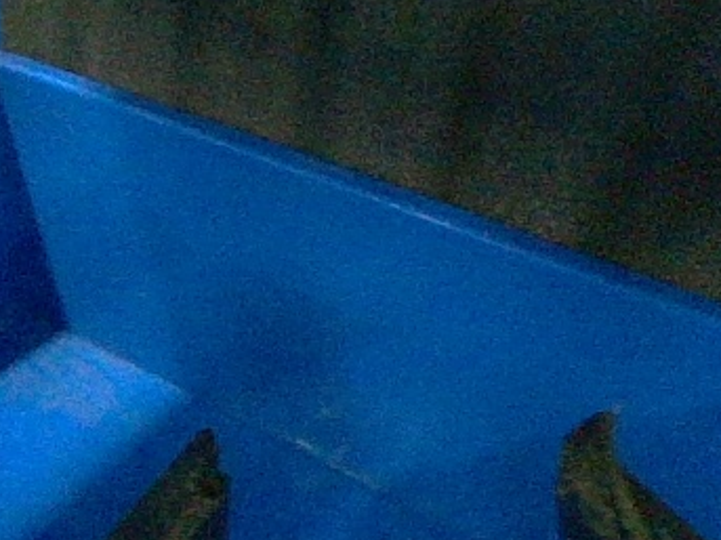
What distance is the surface at [474, 482] from the camera at?
[1] 42.2 centimetres [2] 71.4 centimetres [3] 120.8 centimetres
-> [1]
What distance is the surface at [320, 135] from the camera at?
[1] 21.3 centimetres [2] 77.6 centimetres [3] 148.0 centimetres [4] 40.6 centimetres
-> [4]
What distance is the surface at [40, 326] from the camera at?
[1] 27.5 centimetres [2] 52.5 centimetres [3] 14.4 centimetres [4] 100.3 centimetres
-> [2]
What distance is the surface at [55, 154] from the camera at?
[1] 79.4 centimetres [2] 46.9 centimetres [3] 134.2 centimetres
-> [2]
What distance is the surface at [501, 265] from the camera at?
[1] 16.8 centimetres [2] 81.0 centimetres [3] 36.9 centimetres
-> [3]
What distance is the surface at [719, 463] from the camera at?
[1] 57.3 centimetres [2] 149.1 centimetres [3] 35.5 centimetres [4] 92.4 centimetres
-> [3]
